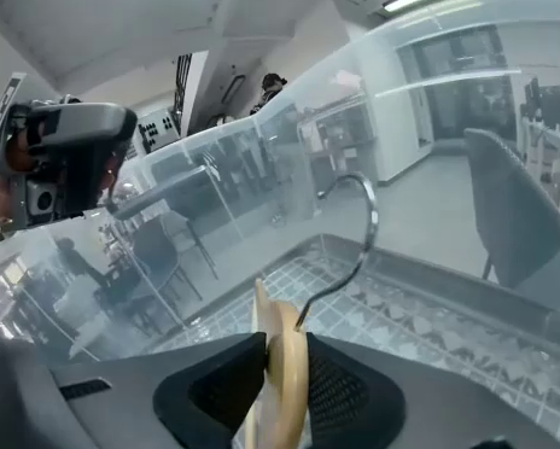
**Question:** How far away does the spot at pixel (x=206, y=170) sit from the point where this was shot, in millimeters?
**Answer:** 295 millimeters

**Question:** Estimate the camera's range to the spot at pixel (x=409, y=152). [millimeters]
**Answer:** 148 millimeters

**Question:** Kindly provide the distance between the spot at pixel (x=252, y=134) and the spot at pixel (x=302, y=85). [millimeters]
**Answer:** 131 millimeters

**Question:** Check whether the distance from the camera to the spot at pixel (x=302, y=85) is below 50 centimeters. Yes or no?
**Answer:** yes

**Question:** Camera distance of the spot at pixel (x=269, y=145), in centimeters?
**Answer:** 31.4 centimeters

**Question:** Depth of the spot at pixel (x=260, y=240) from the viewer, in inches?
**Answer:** 14.5 inches

